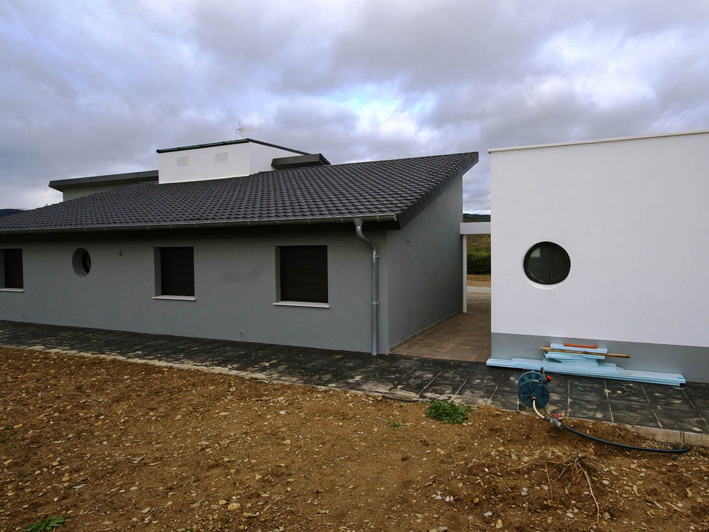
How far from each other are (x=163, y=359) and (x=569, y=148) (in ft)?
25.1

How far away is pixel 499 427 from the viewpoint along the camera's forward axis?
173 inches

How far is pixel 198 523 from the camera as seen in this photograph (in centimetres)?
327

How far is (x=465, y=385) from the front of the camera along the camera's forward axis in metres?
5.78

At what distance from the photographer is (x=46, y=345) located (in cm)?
962

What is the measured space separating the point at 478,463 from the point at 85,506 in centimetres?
315

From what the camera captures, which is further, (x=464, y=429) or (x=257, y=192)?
(x=257, y=192)

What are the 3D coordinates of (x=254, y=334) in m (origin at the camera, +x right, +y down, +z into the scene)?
(-1.96, 1.37, 8.91)

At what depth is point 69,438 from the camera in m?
4.97

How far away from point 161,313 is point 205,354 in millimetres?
2465

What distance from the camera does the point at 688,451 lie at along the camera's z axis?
3.79m

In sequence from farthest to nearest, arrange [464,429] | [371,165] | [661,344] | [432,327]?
[371,165] → [432,327] → [661,344] → [464,429]

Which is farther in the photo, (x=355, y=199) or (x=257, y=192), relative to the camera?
(x=257, y=192)

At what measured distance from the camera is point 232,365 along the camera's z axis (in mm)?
7441

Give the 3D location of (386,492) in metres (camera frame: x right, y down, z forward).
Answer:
(0.28, 1.80, 3.43)

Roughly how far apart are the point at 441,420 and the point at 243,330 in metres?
5.38

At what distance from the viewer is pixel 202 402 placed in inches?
229

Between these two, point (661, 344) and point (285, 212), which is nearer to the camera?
point (661, 344)

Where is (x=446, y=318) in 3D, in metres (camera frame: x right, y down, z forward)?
(2.47, 1.37, 10.97)

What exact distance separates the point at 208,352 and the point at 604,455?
6.82 m

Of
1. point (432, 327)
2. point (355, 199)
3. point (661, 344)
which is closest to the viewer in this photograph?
point (661, 344)

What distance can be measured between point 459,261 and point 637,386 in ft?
22.8

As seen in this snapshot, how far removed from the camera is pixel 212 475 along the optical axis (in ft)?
12.8
